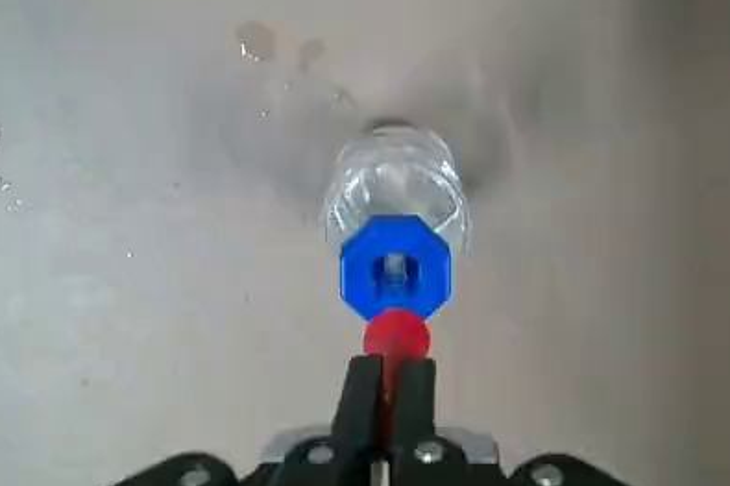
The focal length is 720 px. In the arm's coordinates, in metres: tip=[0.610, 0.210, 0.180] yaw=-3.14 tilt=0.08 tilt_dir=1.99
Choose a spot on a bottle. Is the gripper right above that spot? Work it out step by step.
Bottle: at (392, 170)
Spot straight below the gripper: (401, 272)
Offset right in the image: about -0.004 m
Offset up in the image: about 0.022 m
Image right, in the arm's axes = (cos(yaw), sin(yaw)) = (cos(-3.14), sin(-3.14)) = (-1.000, -0.002)
Image up, in the arm's axes = (-sin(yaw), cos(yaw)) = (0.002, -1.000)
Move = offset right * image right + offset up * image up = -0.004 * (-1.000, -0.002) + 0.022 * (0.002, -1.000) = (0.004, -0.022) m
New position = tip + move = (0.610, 0.210) + (0.004, -0.022) = (0.614, 0.188) m
Distance to move = sqrt(0.004^2 + (-0.022)^2) = 0.022 m
Lined up (within 0.02 m)? 0.022 >= 0.02, so no
